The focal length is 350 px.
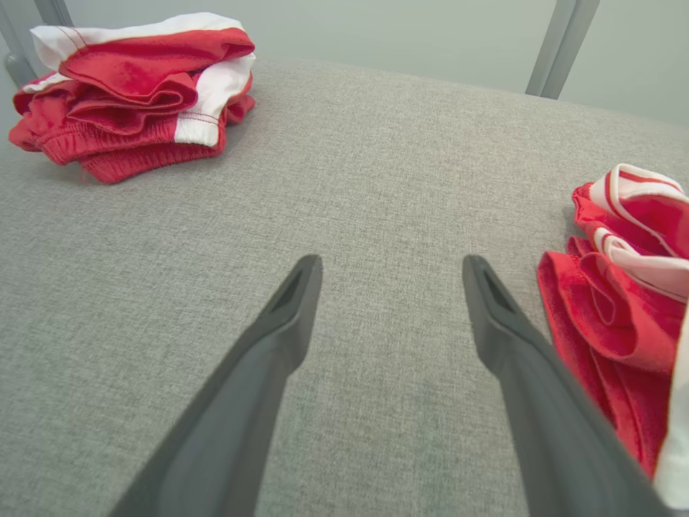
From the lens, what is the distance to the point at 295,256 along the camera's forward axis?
0.607ft

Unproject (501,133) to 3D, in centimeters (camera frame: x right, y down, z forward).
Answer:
(13.0, -10.4, 27.4)

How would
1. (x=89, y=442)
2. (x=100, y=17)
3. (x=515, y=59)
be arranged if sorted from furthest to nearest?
(x=100, y=17) > (x=515, y=59) > (x=89, y=442)

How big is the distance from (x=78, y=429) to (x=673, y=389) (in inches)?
8.51

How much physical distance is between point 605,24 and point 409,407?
743 millimetres

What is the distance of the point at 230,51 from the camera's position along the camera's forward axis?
25.3 centimetres

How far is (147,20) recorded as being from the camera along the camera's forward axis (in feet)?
2.312

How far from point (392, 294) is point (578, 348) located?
0.086 meters

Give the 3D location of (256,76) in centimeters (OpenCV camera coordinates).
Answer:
(-8.6, -17.9, 34.5)

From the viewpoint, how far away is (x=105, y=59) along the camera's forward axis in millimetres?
194

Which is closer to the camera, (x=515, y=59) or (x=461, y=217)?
(x=461, y=217)

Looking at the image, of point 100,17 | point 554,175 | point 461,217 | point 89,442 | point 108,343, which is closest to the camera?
point 89,442

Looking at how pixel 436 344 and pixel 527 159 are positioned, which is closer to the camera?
pixel 436 344

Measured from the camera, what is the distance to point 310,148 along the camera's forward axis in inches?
9.82

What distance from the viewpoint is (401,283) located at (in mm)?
174

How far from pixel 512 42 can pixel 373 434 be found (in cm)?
70.3

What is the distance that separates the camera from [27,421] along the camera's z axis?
141 millimetres

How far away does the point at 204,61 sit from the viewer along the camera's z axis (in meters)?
0.237

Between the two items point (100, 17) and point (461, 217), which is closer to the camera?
point (461, 217)

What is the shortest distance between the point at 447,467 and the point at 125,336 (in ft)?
0.470

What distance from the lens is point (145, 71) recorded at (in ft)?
0.666

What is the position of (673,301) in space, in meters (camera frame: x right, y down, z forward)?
(0.136, 0.018, 0.129)

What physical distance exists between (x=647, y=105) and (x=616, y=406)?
2.515 ft
